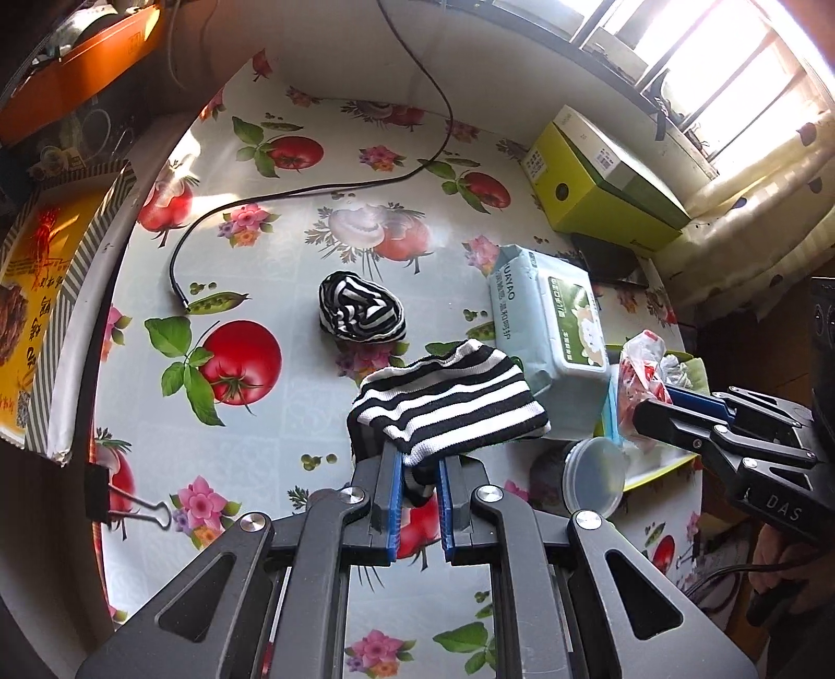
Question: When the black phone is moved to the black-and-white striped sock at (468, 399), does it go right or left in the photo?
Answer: Left.

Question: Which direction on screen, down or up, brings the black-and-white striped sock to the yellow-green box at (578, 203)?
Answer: Up.

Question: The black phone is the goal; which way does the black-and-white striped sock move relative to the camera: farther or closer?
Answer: Farther.

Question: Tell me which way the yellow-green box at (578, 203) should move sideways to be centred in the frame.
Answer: Left.

